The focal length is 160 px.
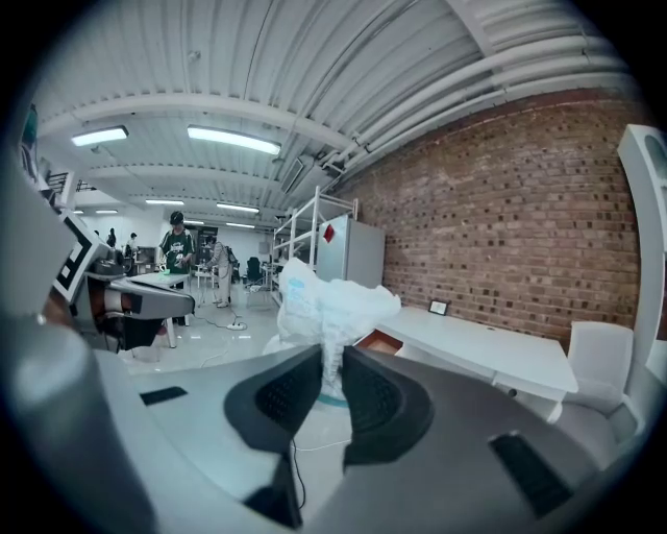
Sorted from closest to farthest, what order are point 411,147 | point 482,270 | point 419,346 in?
point 419,346 → point 482,270 → point 411,147

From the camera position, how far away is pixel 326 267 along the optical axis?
1537 millimetres

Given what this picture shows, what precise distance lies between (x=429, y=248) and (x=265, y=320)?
8.650 feet

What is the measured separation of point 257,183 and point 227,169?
0.697 metres

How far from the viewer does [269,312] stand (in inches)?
114.80

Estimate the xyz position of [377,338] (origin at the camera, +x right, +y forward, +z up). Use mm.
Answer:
(301, 1108, -555)

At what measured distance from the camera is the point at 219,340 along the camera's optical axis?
158.5 cm

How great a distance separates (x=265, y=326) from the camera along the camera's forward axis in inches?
88.29

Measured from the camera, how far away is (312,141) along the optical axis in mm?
1962

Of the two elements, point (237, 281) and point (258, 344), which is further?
point (237, 281)

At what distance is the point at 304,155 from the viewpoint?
6.999ft

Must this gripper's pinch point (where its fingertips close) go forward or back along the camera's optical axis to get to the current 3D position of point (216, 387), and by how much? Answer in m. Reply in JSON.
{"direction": "back", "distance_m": 0.060}

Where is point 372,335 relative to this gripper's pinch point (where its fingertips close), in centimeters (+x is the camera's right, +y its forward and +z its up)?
(26.1, 98.0, -46.3)

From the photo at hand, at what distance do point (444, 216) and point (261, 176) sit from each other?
3442 mm

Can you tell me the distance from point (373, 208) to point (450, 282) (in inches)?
49.30

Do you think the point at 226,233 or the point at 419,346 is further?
the point at 226,233

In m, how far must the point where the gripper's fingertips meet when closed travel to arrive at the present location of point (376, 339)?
1.165

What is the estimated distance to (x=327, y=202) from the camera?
1842mm

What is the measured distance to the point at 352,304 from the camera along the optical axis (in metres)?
0.112

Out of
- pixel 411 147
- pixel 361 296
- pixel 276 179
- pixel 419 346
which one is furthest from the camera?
pixel 276 179

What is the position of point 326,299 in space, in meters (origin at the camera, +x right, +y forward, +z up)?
(-0.008, 0.114, -0.026)

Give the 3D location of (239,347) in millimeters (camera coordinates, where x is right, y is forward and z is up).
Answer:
(-1167, 1547, -975)

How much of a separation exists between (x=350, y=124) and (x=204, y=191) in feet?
13.209

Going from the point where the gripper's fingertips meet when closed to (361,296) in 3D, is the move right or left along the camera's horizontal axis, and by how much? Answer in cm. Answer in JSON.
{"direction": "right", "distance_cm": 2.5}

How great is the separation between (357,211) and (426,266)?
125.8cm

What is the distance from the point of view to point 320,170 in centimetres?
223.8

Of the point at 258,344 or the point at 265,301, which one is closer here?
the point at 258,344
